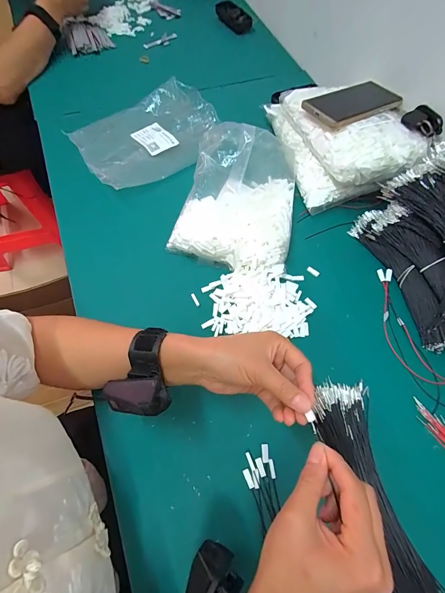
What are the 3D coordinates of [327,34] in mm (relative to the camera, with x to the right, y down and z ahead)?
(450, -1125, 1265)

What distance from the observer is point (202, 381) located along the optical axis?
0.993 ft

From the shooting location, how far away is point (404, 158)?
0.457 metres

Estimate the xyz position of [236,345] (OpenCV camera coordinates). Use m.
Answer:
(0.014, 0.048, 0.295)

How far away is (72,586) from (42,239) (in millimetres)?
1205

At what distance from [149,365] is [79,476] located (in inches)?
5.09

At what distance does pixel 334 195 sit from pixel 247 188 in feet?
0.479

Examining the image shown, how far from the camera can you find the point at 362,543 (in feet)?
0.640

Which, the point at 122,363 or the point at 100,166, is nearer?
the point at 122,363

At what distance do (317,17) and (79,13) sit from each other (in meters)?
0.994

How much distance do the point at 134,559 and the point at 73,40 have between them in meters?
0.959

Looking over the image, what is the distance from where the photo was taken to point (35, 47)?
61.0 cm

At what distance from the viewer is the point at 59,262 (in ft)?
4.439

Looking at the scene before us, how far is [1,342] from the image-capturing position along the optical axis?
0.278 metres

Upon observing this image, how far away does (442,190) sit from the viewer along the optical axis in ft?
1.310

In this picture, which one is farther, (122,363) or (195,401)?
(195,401)

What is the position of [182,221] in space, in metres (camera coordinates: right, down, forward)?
(-0.060, -0.113, 0.447)

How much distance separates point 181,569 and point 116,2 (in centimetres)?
120.0

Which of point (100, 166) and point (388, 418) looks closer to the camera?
point (388, 418)

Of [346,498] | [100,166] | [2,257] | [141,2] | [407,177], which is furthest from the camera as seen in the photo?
[2,257]

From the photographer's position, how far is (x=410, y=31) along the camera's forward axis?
4.182ft

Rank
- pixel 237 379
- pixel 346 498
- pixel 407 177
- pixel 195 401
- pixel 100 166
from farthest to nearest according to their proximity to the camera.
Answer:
pixel 100 166, pixel 407 177, pixel 195 401, pixel 237 379, pixel 346 498

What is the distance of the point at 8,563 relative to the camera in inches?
7.73
